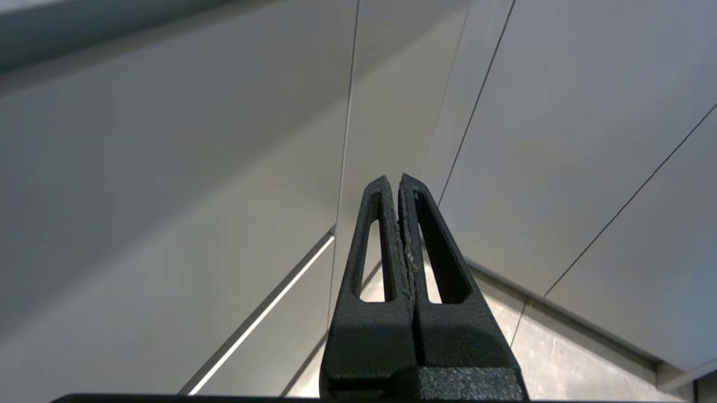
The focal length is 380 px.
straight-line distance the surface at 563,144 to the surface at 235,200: 607mm
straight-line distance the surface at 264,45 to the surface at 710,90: 622mm
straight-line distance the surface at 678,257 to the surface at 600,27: 458mm
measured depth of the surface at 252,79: 245mm
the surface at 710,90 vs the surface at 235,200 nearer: The surface at 235,200
